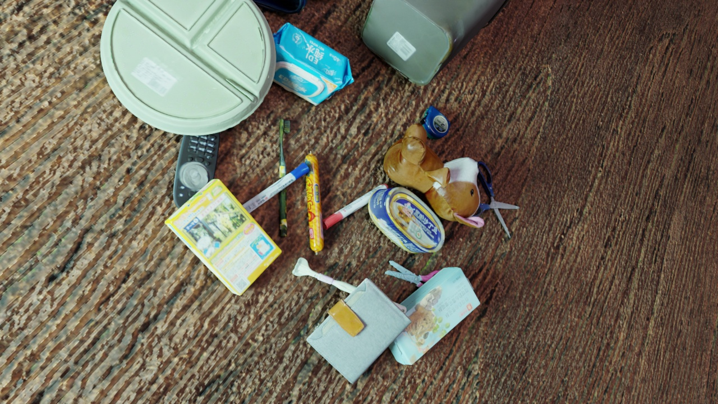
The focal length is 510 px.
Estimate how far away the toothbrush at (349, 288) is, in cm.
78.8
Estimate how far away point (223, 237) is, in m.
0.680
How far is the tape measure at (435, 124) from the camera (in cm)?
97.3
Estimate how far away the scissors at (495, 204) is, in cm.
102.8
